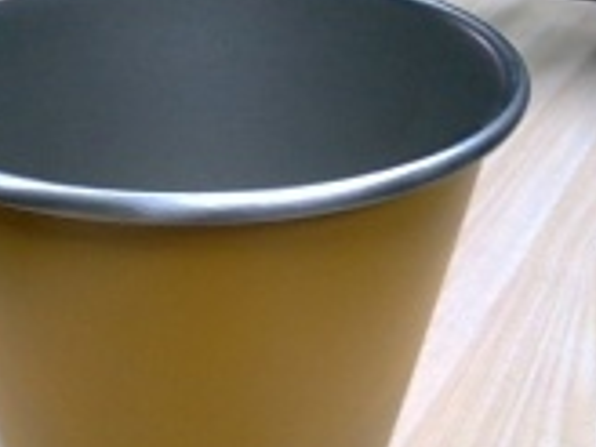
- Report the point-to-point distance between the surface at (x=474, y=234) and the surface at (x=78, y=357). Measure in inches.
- Around 8.4 inches.
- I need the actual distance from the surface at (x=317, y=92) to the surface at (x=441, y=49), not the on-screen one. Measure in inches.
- Roughly 1.0 inches in a straight line.
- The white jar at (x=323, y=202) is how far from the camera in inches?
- This image doesn't seem to have a white jar in it.
